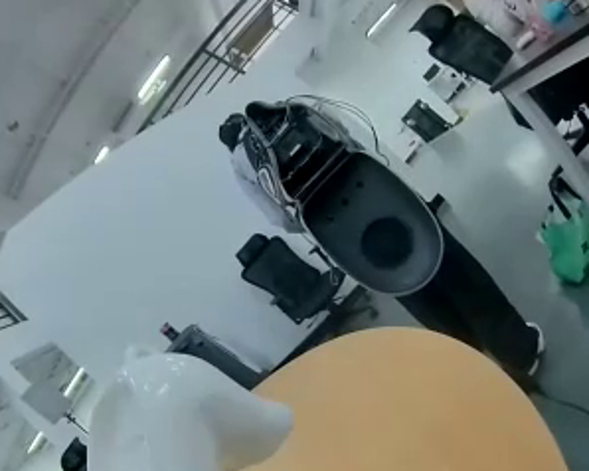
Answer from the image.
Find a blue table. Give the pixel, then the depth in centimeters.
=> This photo doesn't show any blue table.
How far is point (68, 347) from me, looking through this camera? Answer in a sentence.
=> In this image, the depth of point (68, 347) is roughly 235 cm.
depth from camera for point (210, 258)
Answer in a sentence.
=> The camera is separated from point (210, 258) by 241 cm.
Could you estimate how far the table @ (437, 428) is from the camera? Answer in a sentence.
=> In this image, the depth of the table @ (437, 428) is roughly 21 cm.
